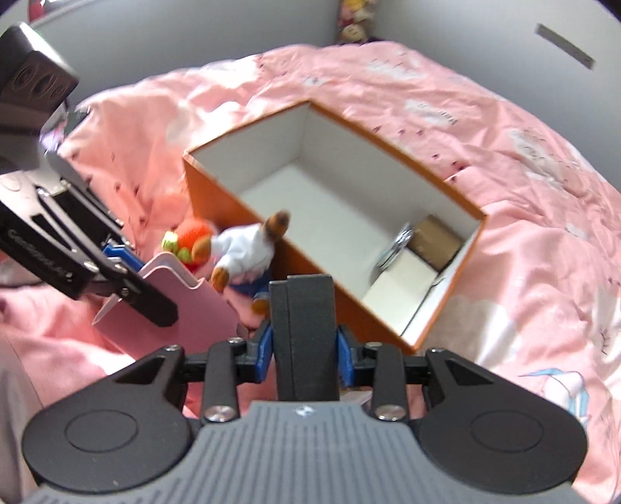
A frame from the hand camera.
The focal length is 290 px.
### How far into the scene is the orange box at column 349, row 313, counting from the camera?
23.2 cm

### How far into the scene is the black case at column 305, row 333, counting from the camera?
12.4 cm

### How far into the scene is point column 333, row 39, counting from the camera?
185.2 cm

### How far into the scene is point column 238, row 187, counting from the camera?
40.8 cm

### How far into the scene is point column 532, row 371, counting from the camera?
19.0 cm

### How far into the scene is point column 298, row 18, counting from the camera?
150.7 cm

